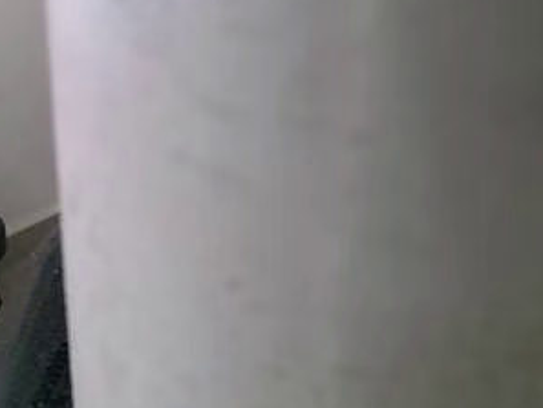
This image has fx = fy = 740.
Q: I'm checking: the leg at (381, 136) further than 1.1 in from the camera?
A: yes
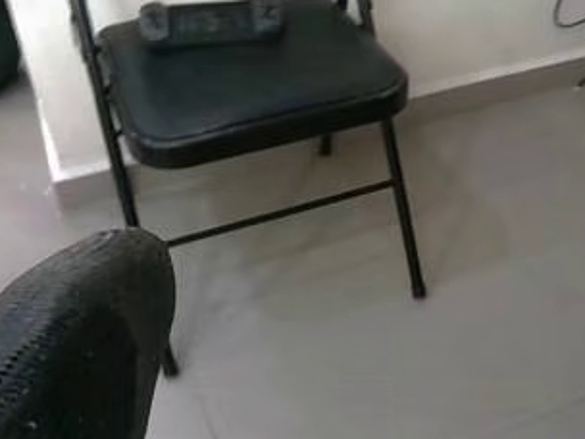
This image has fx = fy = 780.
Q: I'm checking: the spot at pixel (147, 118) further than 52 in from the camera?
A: no
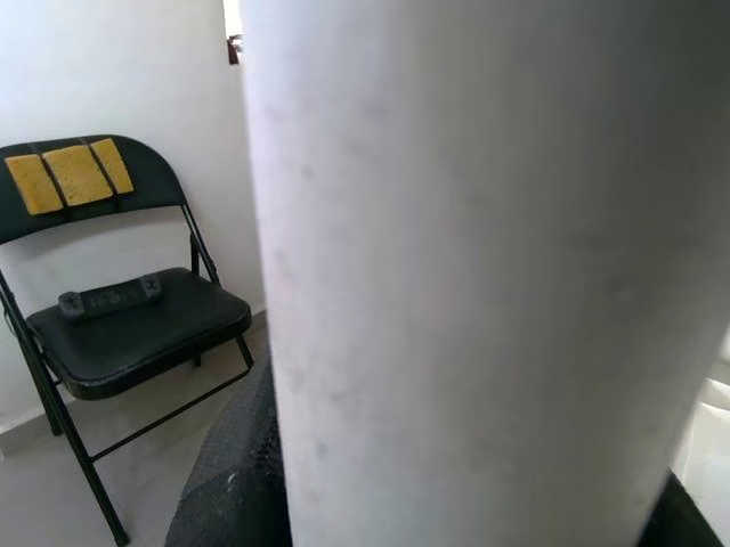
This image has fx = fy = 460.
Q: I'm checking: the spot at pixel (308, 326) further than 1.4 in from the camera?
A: yes
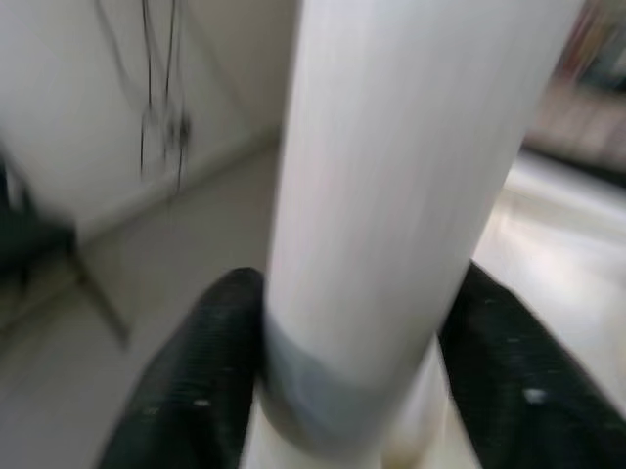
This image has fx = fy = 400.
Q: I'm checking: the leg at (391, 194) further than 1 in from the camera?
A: yes
